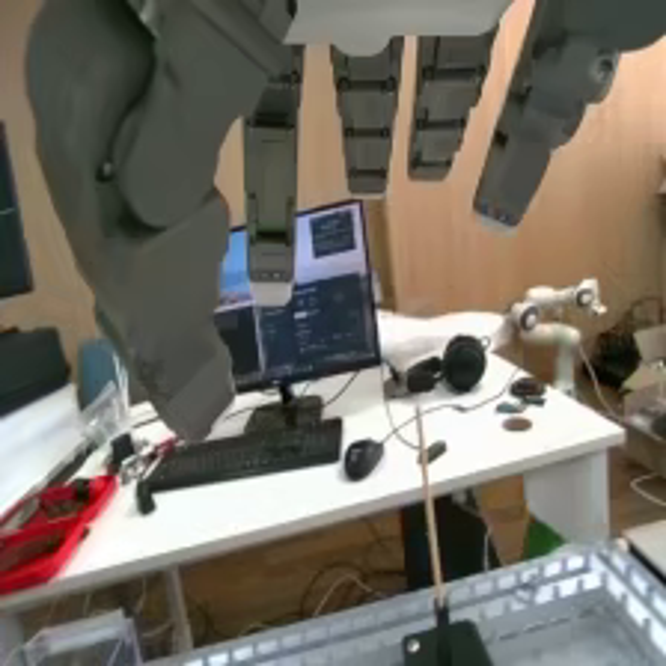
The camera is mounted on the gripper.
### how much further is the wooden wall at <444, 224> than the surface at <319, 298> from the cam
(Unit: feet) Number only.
4.9

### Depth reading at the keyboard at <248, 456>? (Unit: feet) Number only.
3.0

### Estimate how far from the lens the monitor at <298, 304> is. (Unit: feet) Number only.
3.4

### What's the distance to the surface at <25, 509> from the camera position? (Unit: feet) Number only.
2.8

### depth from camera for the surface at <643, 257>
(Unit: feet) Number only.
9.1

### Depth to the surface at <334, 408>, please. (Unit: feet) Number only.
3.6

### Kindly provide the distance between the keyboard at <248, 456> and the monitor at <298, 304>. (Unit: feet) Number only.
1.0

